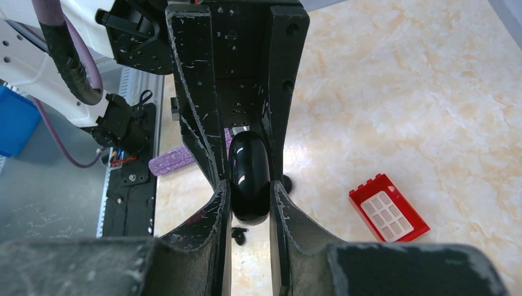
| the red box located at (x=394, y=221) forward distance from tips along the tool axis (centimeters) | 9.6 |
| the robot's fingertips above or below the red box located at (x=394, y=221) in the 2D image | above |
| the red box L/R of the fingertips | right |
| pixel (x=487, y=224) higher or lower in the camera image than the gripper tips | lower |
